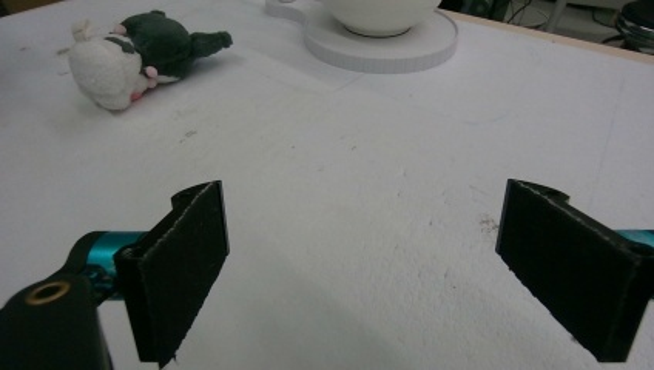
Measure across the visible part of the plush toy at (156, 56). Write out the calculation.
Real span ≈ 12.9 cm
Endpoints: (72, 69), (227, 47)
Span in the image = √((227 - 72)² + (69 - 47)²) = 157 px
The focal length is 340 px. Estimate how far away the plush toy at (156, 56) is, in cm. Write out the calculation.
Distance = focal length · real span / span in the image = 340 · 12.9 / 157 = 27.9 cm
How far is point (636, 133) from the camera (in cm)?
24.0
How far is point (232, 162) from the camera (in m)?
0.228
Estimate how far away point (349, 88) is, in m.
0.293
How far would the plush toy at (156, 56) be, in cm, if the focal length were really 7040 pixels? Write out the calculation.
Distance = focal length · real span / span in the image = 7040 · 12.9 / 157 = 578.4 cm
